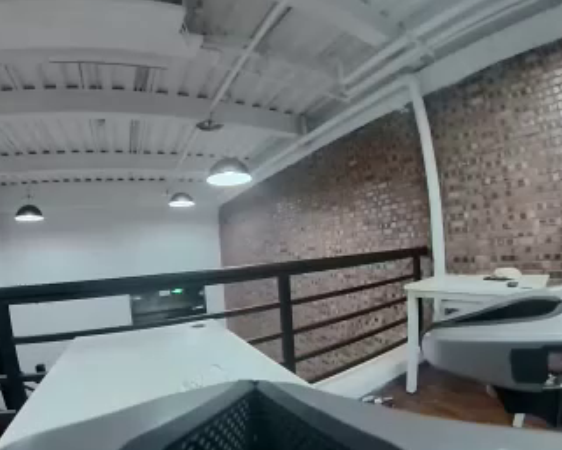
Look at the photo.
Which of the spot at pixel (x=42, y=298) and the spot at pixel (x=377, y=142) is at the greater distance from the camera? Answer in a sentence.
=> The spot at pixel (x=377, y=142) is further away.
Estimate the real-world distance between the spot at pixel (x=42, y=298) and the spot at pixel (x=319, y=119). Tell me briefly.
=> 3.61 m
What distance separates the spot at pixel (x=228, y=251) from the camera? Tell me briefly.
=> Estimated at 6.25 m.
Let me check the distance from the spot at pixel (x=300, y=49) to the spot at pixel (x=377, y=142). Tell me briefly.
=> Close to 1.25 m.
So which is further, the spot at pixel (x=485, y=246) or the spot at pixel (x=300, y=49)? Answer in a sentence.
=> That would be the spot at pixel (x=300, y=49).
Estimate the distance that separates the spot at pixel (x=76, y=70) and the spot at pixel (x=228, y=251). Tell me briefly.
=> Best guess: 4.83 m.
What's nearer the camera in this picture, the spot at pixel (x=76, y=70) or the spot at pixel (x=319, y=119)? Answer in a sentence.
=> The spot at pixel (x=76, y=70) sits closer.
